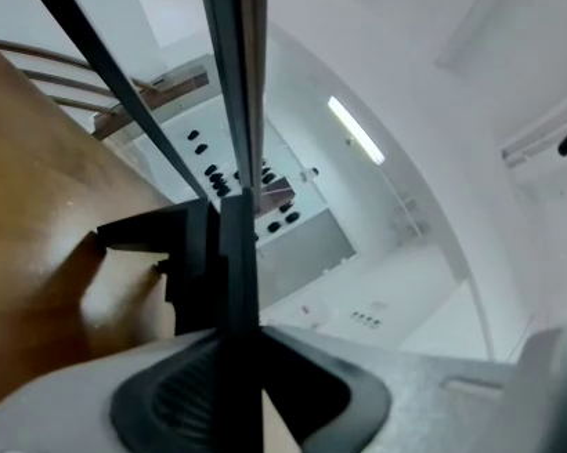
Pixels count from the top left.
1. the spot at (300, 167) vs the spot at (401, 195), which is further away
spot at (300, 167)
2. i need the depth for the spot at (278, 144)
Give it in m. Just the number.
4.07
3. quick check: the spot at (190, 49) or the spot at (184, 113) closer to cam?
spot at (190, 49)
4. Give me the direct distance from the spot at (278, 144) to the spot at (300, 167). Give it in m. Just the number.
0.66
5. Kindly provide the distance between the spot at (368, 184) and the spot at (195, 78). Give it in m. Just the number.
3.33
6. How far away does the spot at (195, 78) sit from the point where this was shot? Give it in m. Just the number.
1.65
